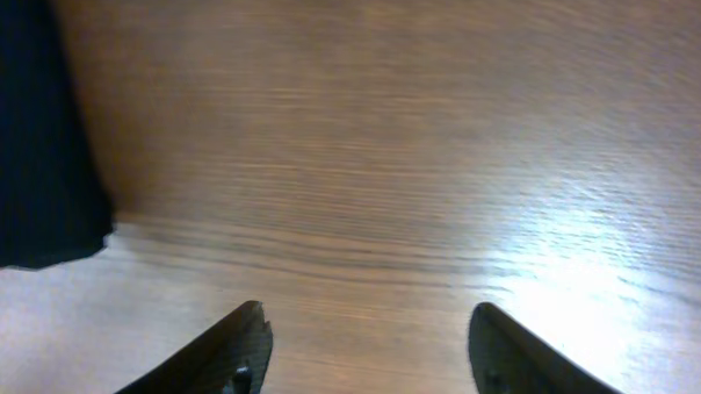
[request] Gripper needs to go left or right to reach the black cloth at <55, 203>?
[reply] left
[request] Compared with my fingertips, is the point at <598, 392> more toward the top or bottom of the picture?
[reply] bottom
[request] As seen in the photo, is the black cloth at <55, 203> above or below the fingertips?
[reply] above
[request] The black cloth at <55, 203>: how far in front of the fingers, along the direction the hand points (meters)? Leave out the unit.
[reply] 0.10
